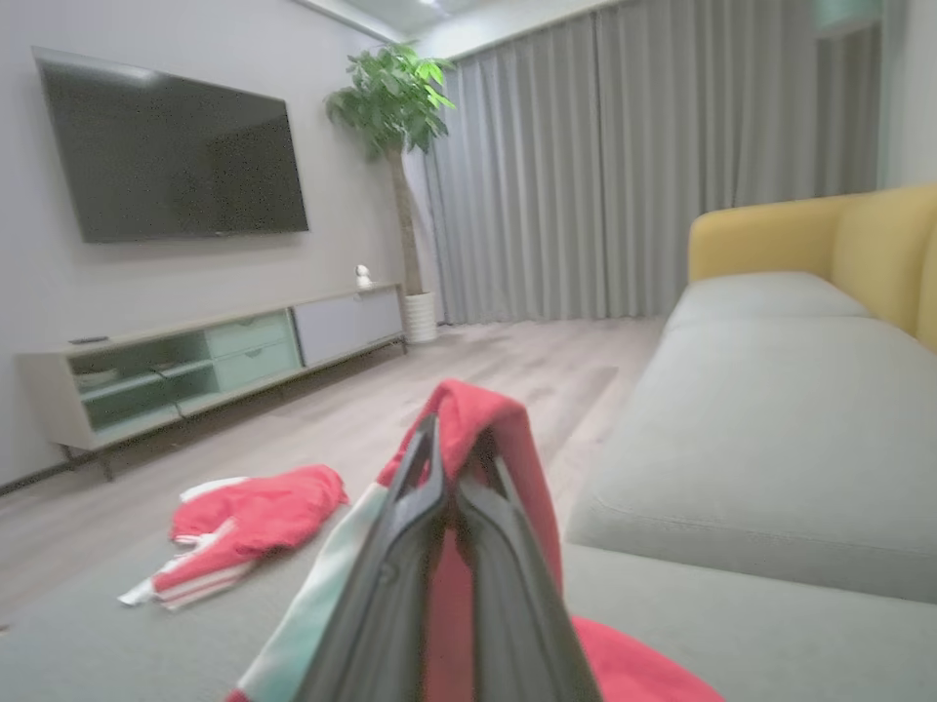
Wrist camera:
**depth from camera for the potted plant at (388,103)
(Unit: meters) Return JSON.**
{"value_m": 3.025}

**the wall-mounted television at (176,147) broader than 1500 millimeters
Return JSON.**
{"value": false}

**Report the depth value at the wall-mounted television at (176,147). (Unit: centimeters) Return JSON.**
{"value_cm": 212.9}

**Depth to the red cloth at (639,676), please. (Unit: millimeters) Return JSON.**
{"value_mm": 257}

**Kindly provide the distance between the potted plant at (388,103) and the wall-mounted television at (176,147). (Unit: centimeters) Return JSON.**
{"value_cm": 143.2}

